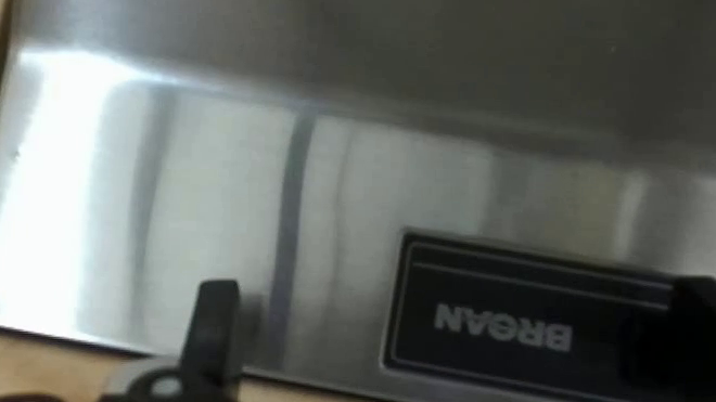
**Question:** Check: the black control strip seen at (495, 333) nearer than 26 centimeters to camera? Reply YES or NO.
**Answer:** YES

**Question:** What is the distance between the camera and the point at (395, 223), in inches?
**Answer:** 6.9 inches

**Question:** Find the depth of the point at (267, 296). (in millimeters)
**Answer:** 172 millimeters

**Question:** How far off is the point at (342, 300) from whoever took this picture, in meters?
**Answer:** 0.173 meters

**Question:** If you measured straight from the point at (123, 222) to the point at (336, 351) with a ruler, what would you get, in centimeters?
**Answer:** 5.5 centimeters

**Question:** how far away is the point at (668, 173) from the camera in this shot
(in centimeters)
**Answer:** 17.8 centimeters

